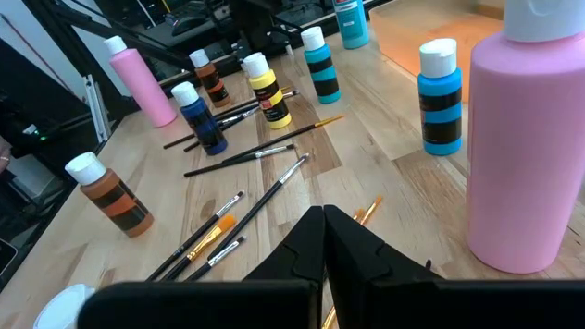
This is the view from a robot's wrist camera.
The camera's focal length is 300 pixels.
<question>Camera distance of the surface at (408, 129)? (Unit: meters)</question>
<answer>0.324 metres</answer>
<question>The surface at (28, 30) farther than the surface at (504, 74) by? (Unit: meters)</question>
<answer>2.460 metres</answer>
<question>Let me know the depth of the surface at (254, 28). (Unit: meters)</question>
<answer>0.643 metres</answer>
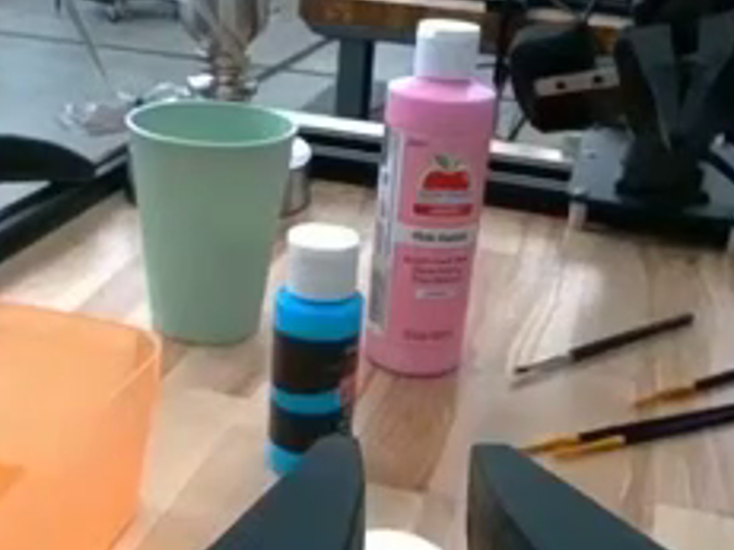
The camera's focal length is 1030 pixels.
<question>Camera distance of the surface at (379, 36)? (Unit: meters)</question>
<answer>1.700 metres</answer>
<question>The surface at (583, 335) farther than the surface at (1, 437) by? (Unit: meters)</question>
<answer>0.162 metres</answer>
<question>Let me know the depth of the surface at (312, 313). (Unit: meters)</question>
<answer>0.383 metres</answer>
